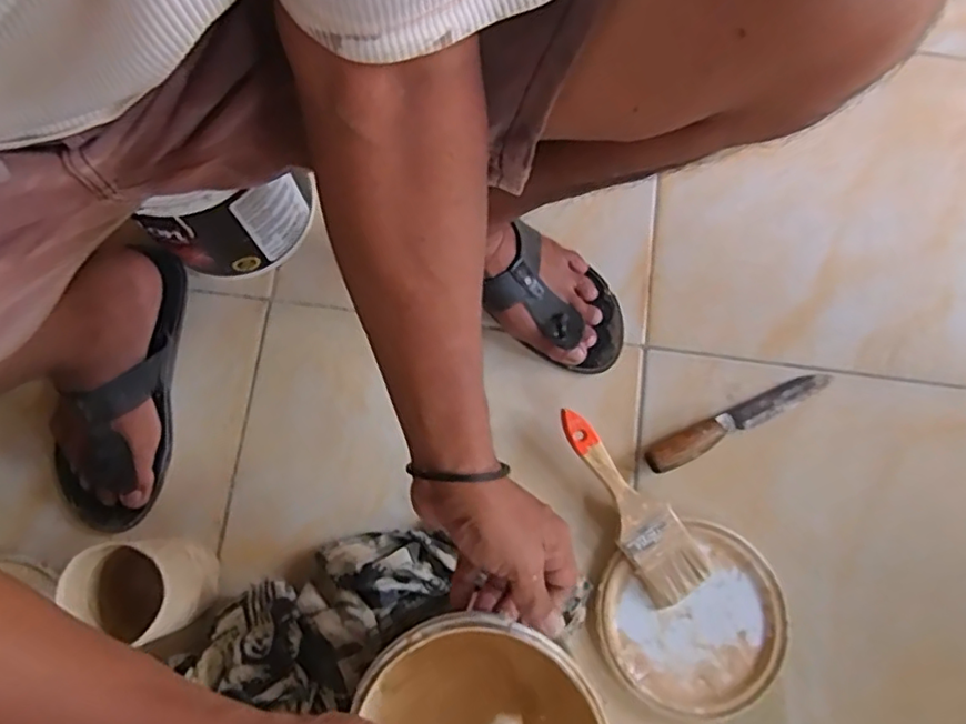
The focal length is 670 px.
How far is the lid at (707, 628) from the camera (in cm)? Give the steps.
Opposite edges: (692, 518), (692, 721)
True span ≈ 19.4 cm
Span in the image = 721 - 518 = 203 px
Depth = focal length · true span / span in the image = 670 · 19.4 / 203 = 64.0 cm
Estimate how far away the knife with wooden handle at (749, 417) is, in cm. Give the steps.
Opposite edges: (646, 463), (826, 374)
True span ≈ 20.6 cm
Span in the image = √((826 - 646)² + (463 - 374)²) = 201 px
Depth = focal length · true span / span in the image = 670 · 20.6 / 201 = 68.7 cm
